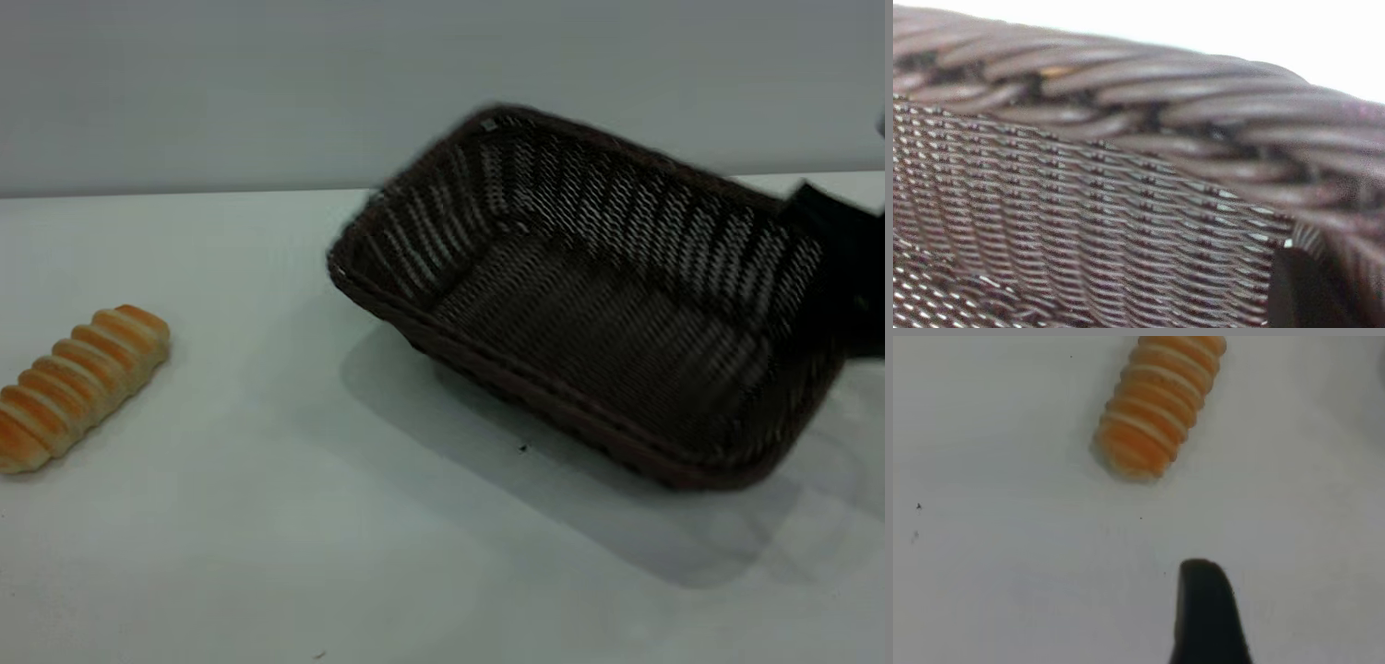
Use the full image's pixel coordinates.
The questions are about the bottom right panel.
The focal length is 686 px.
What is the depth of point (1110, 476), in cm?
49.3
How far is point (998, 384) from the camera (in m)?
0.520
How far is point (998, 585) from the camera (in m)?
0.454
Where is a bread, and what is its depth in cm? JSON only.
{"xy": [1160, 390], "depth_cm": 47.9}
